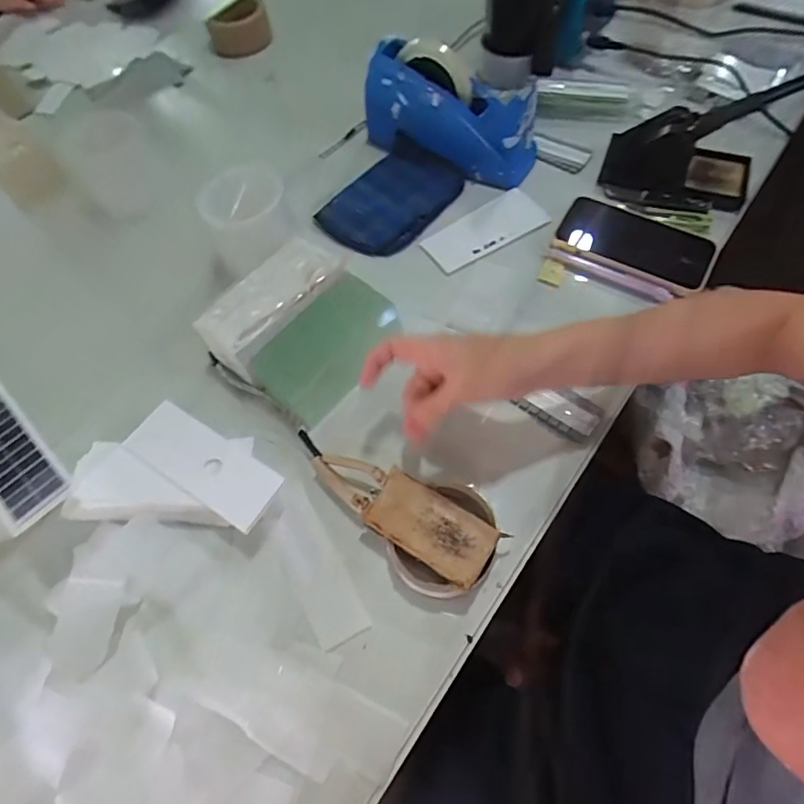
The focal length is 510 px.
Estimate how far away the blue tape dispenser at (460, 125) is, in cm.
58.9
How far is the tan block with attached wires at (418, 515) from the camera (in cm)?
42.7
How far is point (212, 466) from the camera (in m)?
0.436
